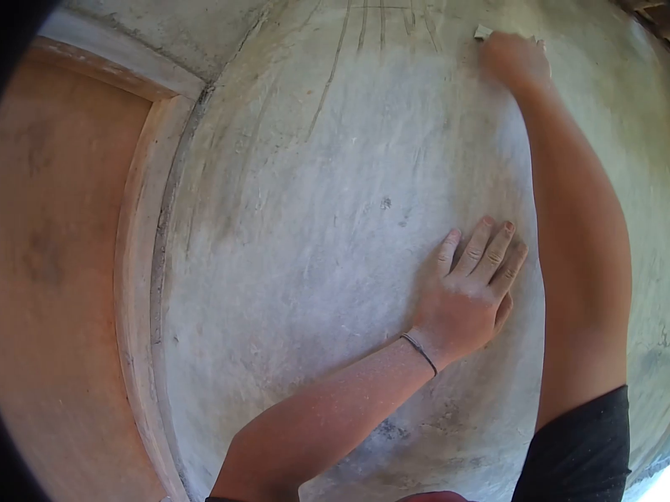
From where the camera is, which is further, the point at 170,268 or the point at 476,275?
the point at 170,268

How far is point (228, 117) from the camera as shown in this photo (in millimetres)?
327

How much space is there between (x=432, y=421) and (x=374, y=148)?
0.331 meters

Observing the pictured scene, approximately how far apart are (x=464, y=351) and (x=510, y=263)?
93 millimetres

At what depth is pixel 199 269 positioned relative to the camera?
0.351 metres

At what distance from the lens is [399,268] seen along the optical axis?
0.851ft

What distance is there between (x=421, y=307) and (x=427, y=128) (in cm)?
19.1

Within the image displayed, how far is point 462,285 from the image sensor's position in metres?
0.204

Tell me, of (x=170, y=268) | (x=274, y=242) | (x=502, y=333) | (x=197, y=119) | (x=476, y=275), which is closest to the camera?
(x=476, y=275)

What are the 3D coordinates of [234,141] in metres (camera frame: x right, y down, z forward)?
(-0.145, -0.155, 0.323)

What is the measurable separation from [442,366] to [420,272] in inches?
3.86

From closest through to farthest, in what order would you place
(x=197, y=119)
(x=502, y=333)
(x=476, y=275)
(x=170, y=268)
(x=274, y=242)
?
(x=476, y=275), (x=502, y=333), (x=274, y=242), (x=197, y=119), (x=170, y=268)

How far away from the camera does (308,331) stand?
11.64 inches

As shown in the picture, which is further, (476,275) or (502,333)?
(502,333)

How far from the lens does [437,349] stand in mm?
207

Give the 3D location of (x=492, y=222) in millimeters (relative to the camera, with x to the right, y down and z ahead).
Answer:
(155, -29, 219)

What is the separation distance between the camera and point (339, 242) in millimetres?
280

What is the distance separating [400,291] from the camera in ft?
0.854

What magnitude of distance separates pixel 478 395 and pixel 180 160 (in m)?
0.535

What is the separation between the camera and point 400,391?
7.58 inches

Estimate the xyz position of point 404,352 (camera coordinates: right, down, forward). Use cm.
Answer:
(6.1, 9.1, 21.4)

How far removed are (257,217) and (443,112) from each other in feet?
0.837

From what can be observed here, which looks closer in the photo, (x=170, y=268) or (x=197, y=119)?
(x=197, y=119)
